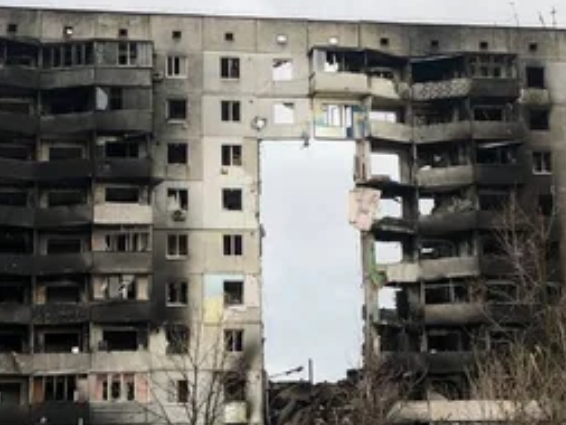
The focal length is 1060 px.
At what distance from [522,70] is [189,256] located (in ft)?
85.9

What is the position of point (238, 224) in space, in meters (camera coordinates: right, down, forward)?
(-2.82, 0.77, 66.15)

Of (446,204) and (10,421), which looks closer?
(10,421)

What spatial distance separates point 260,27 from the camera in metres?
69.7

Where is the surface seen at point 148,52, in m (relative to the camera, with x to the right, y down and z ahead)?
(-8.58, -10.21, 66.92)

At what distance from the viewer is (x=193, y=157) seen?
2629 inches

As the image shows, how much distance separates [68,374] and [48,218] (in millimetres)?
9567

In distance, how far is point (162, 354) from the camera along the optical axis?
204 ft

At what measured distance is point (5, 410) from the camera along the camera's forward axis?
5898cm

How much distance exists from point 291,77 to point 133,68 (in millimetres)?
10529

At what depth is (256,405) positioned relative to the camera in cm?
6204

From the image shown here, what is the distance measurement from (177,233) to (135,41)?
42.0ft

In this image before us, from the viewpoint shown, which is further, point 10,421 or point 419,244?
point 419,244

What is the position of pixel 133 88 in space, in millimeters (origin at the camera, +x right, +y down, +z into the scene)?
(-9452, -7825, 66040)

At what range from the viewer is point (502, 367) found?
2004 centimetres

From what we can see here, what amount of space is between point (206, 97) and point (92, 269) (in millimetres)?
13642

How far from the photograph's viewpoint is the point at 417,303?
6639cm

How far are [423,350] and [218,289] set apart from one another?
13.0 metres

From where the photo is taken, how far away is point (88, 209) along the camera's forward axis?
2504 inches

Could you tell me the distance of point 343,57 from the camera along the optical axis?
70345mm
